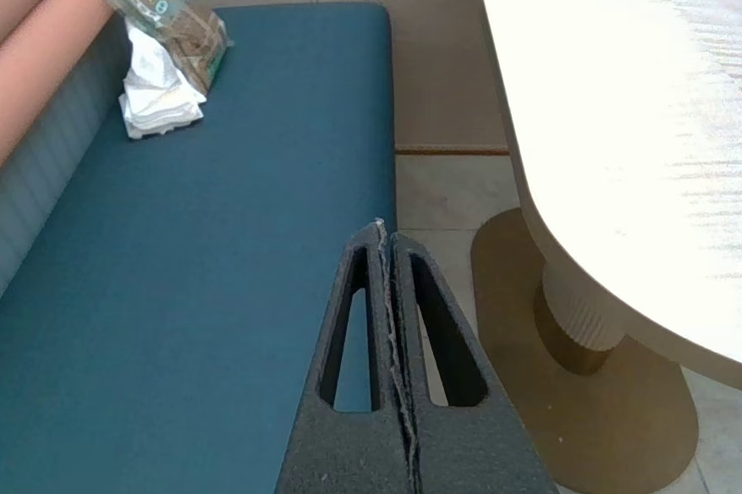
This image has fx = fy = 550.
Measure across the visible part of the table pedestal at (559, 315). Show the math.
True span ≈ 73.7 cm
Edges: (504, 212), (652, 491)
Span in the image = √((652 − 504)² + (491 − 212)²) = 316 px
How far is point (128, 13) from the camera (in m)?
0.976
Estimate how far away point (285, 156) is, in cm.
93.2
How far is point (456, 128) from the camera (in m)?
1.670
